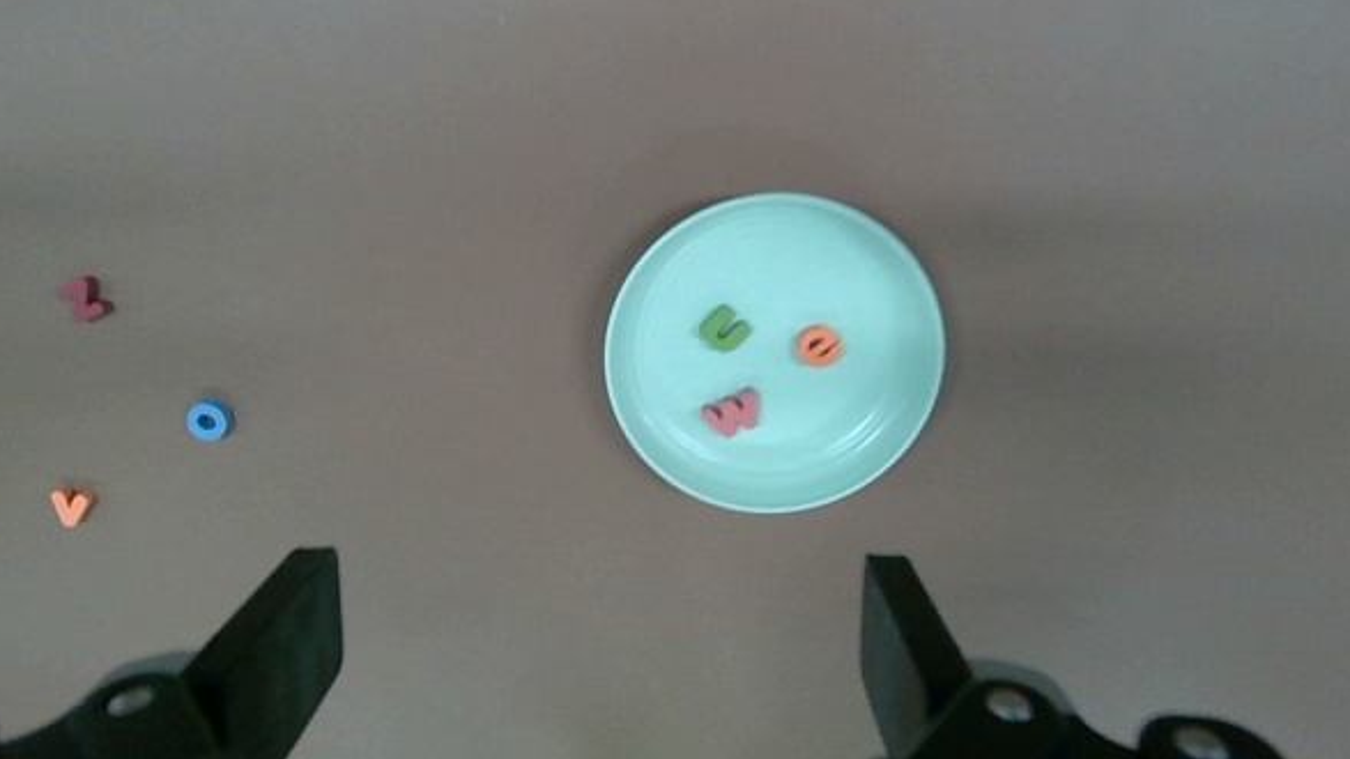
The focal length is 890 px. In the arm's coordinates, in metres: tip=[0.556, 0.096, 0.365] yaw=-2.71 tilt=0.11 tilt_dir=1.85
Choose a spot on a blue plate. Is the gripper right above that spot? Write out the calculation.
Blue plate: pixel (792, 263)
Where the gripper would land: (653, 212)
Gap right in the picture ≈ 0.081 m
Gap up in the picture ≈ -0.031 m
Picture right, in the arm's axes = (cos(yaw), sin(yaw)) = (cos(-2.71), sin(-2.71)) = (-0.908, -0.418)
Picture up, in the arm's axes = (-sin(yaw), cos(yaw)) = (0.418, -0.908)
Move = gap right × picture right + gap up × picture up = 0.081 × (-0.908, -0.418) + (-0.031) × (0.418, -0.908) = (-0.087, -0.006) m
Target = tip + move = (0.556, 0.096) + (-0.087, -0.006) = (0.469, 0.090) m
Length of the move = √((-0.087)² + (-0.006)²) = 0.087 m
Lined up (within 0.02 m)? 0.087 ≥ 0.02, so no
